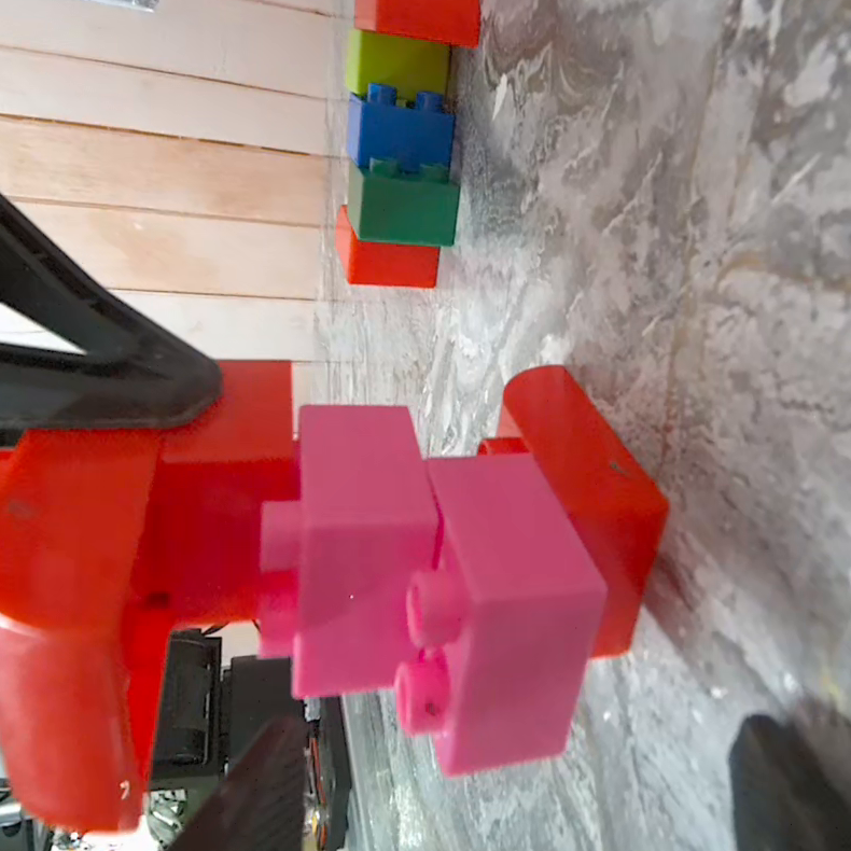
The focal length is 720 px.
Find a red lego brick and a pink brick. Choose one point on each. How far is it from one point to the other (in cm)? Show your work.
Red lego brick: at (417, 1), depth ≈ 21.8 cm
Pink brick: at (503, 612), depth ≈ 9.6 cm
Difference across the image ≈ 13.4 cm
Depth difference = 21.8 - 9.6 = 12.2 cm
Total distance = sqrt(difference across the image^2 + depth difference^2) = sqrt(13.4^2 + 12.2^2) = 18.1 cm
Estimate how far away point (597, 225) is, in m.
0.147
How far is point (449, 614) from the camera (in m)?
0.098
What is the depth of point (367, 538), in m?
0.102
